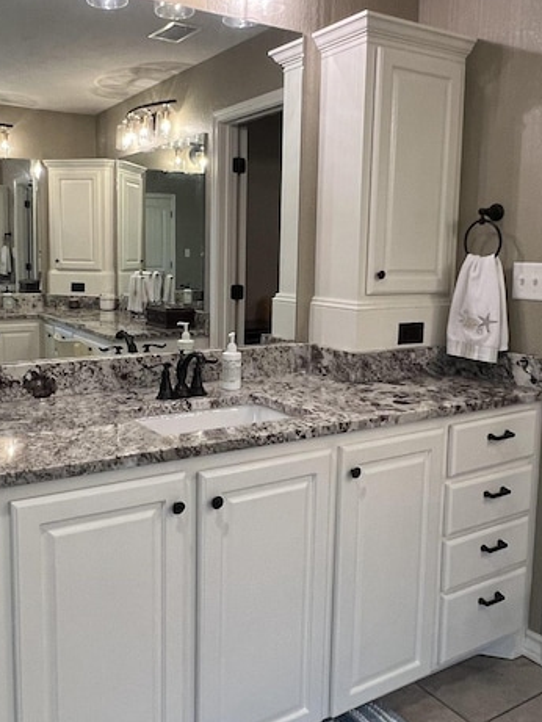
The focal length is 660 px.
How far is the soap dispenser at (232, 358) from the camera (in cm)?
213.9
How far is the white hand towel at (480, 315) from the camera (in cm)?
223.2
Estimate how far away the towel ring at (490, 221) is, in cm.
229.0
